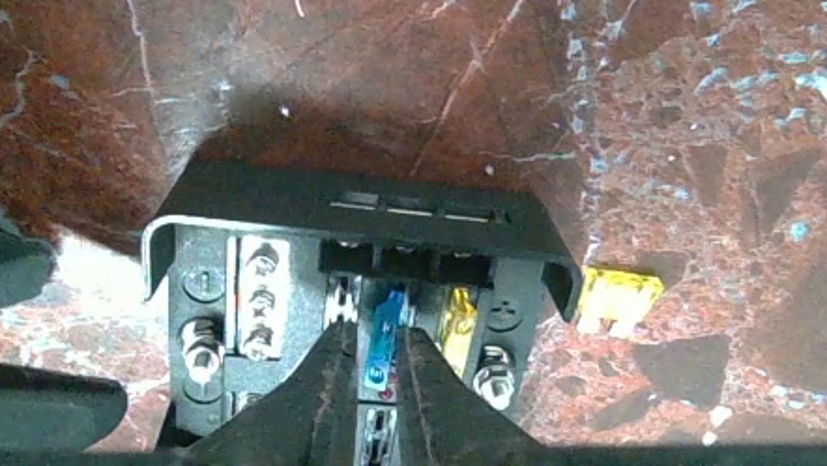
Question: Align with the yellow fuse at [620, 298]: left or right?
[1] right [2] left
Answer: 1

Question: Please estimate how far the yellow fuse at [620, 298] lies ahead of the gripper tips along its pointing axis.
[1] 2.7 cm [2] 1.3 cm [3] 11.7 cm [4] 5.6 cm
Answer: 1

